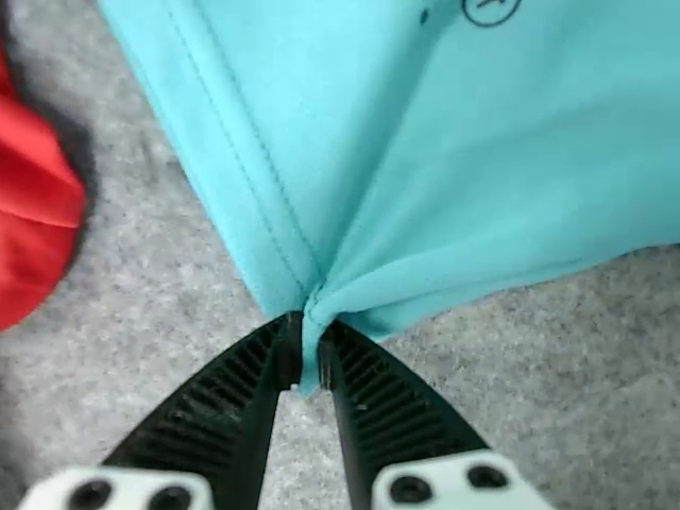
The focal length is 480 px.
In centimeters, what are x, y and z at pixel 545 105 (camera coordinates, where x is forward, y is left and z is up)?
(10.6, -4.8, 3.1)

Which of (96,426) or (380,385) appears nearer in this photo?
(380,385)

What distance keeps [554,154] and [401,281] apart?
0.044 metres

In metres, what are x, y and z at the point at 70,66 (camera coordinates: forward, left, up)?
(0.120, 0.063, 0.045)

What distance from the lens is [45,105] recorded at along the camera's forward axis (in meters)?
0.124

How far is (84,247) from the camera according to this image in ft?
0.443

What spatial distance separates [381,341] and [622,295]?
2.48 inches

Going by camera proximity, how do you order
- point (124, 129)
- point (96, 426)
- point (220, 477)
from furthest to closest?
point (96, 426), point (124, 129), point (220, 477)

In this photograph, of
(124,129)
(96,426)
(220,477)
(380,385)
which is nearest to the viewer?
(220,477)

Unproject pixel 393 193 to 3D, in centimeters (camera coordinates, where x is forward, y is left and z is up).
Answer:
(11.4, -1.6, 1.3)

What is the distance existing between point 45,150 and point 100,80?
0.023 metres

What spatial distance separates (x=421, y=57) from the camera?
0.104 meters

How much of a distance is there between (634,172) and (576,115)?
0.018 metres

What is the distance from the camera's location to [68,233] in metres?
0.133

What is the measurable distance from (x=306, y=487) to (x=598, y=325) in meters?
0.098

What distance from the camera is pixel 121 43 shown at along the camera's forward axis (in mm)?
115

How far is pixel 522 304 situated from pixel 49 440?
152 mm

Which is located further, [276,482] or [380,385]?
[276,482]

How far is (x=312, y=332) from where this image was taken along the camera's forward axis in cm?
12.1

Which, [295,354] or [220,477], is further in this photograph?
[295,354]

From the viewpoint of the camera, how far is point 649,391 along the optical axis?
0.133m

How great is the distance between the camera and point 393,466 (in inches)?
3.12

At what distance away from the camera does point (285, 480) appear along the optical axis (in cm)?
15.2
